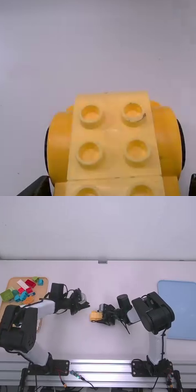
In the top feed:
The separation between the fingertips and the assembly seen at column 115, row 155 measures 3.0 centimeters.
